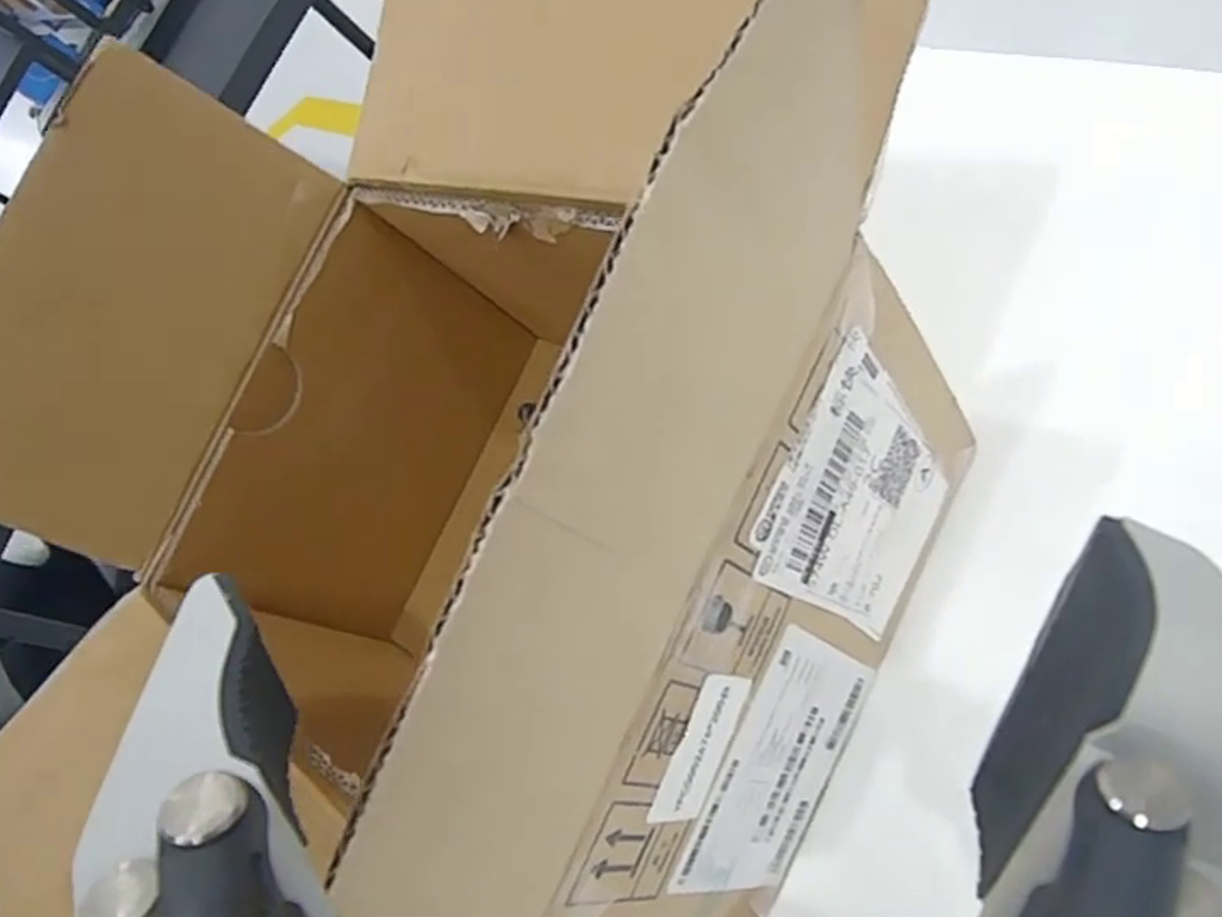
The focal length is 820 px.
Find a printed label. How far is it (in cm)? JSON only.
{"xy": [800, 717], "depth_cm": 30.8}
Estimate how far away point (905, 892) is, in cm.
32.4
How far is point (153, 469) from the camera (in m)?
0.391
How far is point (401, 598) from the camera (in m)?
0.500
